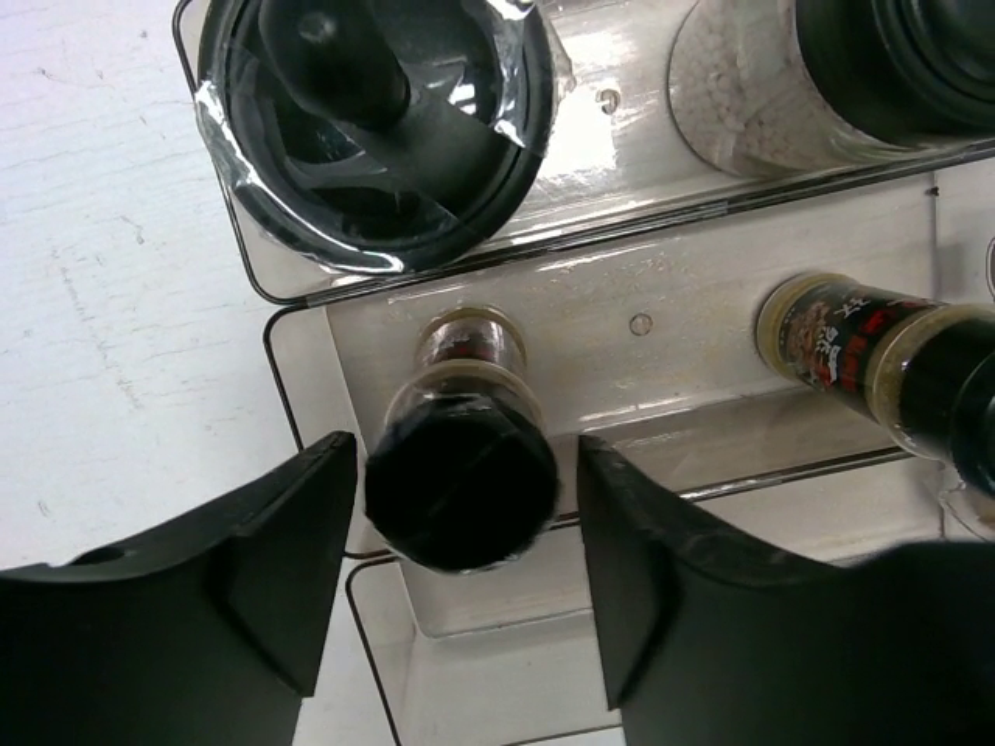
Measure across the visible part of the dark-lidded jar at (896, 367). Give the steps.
Real span ≈ 3.3 cm
Endpoints: (869, 417), (933, 301)
Span in the image = sqrt((933 - 869)^2 + (417 - 301)^2) = 132 px
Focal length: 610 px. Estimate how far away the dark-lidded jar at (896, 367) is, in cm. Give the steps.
Depth = focal length * real span / span in the image = 610 * 3.3 / 132 = 15.2 cm
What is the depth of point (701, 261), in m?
0.221
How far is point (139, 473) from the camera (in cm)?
24.2
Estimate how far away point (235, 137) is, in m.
0.105
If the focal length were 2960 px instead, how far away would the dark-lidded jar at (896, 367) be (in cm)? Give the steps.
Depth = focal length * real span / span in the image = 2960 * 3.3 / 132 = 74.0 cm
